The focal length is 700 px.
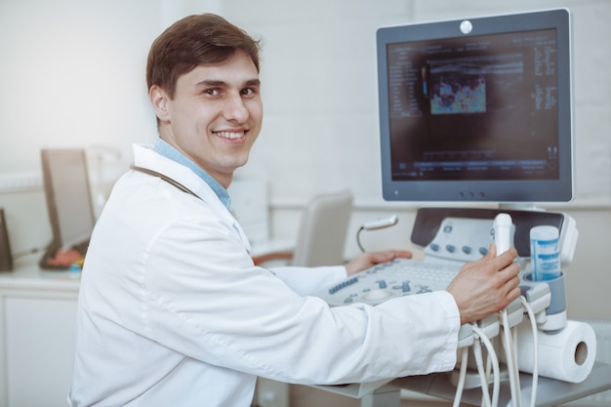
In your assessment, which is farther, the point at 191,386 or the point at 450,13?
the point at 450,13

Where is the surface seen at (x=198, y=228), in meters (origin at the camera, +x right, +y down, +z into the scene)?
(-0.18, 0.04, 1.16)

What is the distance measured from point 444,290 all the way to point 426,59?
585 millimetres

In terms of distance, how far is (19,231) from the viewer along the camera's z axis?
9.11ft

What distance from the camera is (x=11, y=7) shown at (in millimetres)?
3312

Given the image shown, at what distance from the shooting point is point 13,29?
331 cm

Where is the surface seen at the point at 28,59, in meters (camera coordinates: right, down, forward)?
(-1.31, -0.69, 3.32)

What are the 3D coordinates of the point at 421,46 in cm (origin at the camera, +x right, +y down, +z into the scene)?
(27, -37, 162)

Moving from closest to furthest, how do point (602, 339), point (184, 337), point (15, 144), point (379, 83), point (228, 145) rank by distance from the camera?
point (184, 337), point (228, 145), point (379, 83), point (602, 339), point (15, 144)

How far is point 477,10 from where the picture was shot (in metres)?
3.08

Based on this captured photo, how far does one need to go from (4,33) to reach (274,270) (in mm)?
2306

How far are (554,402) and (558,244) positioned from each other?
1.07 ft

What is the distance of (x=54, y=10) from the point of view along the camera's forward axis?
10.9ft

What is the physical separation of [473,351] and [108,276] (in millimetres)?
708

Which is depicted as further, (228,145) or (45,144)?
(45,144)

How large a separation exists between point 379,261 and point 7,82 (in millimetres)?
2359

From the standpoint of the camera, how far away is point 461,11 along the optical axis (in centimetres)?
310

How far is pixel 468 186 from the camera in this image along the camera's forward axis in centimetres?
163

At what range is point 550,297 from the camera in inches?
55.7

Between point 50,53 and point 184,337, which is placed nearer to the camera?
point 184,337

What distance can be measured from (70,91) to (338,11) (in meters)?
1.33

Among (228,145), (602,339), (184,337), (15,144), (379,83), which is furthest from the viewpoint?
(15,144)

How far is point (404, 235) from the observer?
10.8ft
